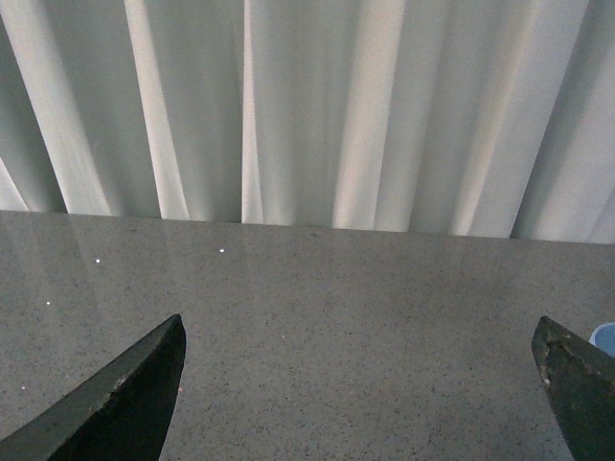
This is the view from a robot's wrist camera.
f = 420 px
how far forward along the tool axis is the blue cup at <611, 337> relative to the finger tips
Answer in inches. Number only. 7.4
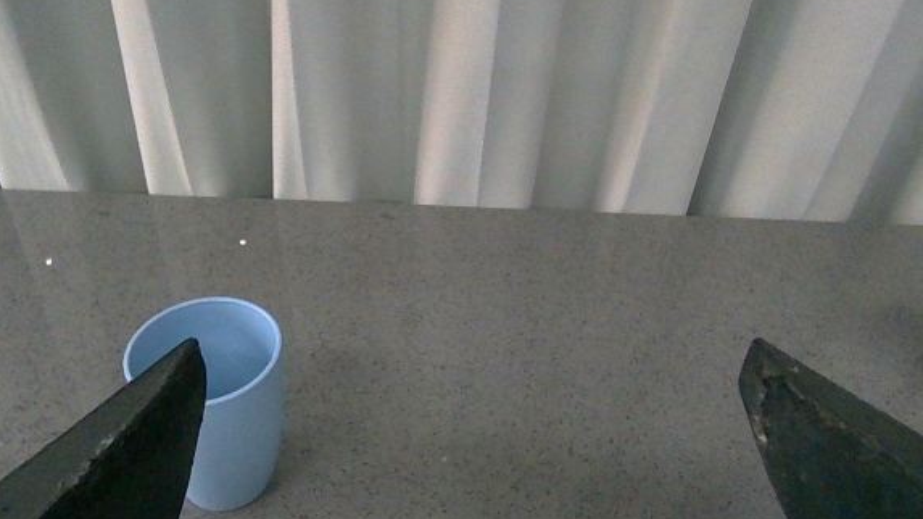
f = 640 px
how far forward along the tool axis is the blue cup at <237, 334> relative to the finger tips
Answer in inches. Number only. 8.5
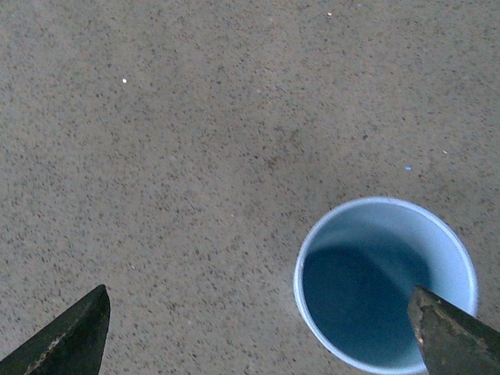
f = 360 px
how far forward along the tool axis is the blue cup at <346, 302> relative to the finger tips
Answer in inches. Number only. 4.5
